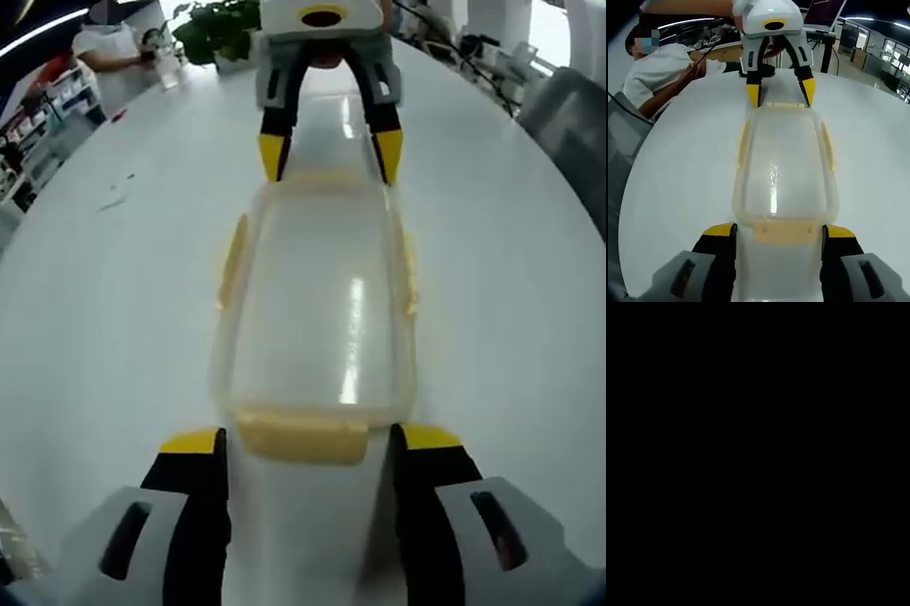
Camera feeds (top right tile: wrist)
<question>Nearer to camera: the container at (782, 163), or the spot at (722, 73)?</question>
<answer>the container at (782, 163)</answer>
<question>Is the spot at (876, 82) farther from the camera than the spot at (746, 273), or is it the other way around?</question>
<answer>the spot at (876, 82)</answer>
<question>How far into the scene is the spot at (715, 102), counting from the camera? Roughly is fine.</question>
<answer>around 26 cm</answer>
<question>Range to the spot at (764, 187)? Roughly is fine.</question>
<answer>around 14 cm</answer>
